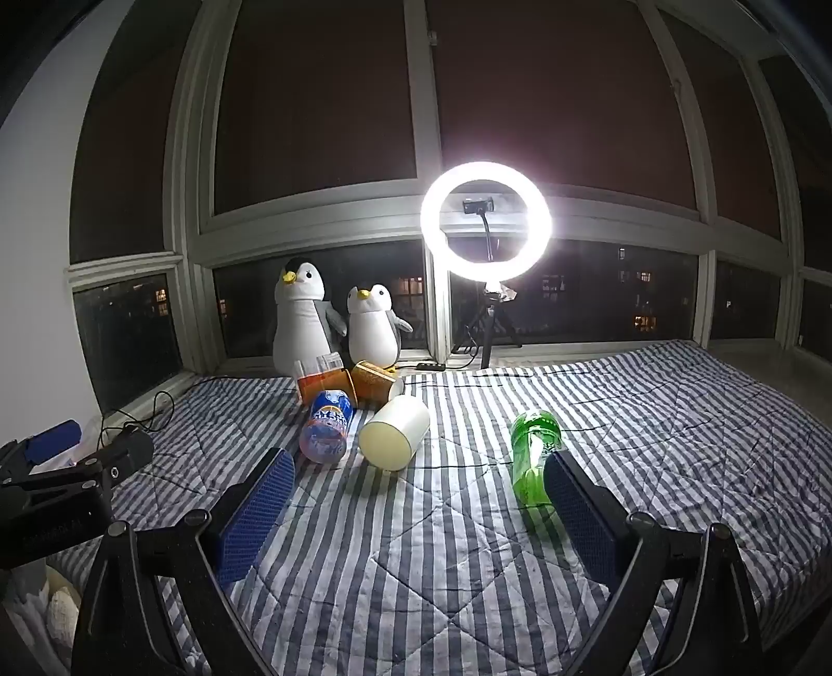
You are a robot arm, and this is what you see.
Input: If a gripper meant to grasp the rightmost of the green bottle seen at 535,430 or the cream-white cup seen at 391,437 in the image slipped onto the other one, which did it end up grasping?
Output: the cream-white cup
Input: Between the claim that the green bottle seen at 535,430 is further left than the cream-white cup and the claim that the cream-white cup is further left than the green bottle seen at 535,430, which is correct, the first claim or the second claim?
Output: the second claim
